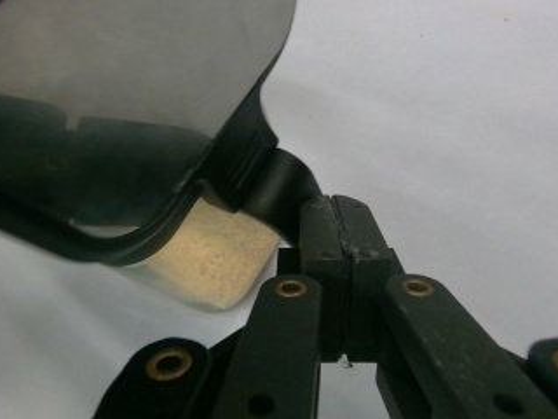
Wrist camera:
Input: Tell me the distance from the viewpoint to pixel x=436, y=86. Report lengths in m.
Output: 0.182 metres or so.
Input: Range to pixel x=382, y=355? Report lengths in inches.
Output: I'd say 2.9 inches.
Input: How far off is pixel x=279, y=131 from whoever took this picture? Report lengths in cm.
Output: Roughly 19.6 centimetres from the viewpoint.
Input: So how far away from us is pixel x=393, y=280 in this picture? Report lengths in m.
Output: About 0.073 metres from the camera.
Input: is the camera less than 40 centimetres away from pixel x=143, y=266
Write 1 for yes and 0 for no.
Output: 1
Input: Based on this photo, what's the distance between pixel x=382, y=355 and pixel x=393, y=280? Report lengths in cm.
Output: ~1.6 centimetres
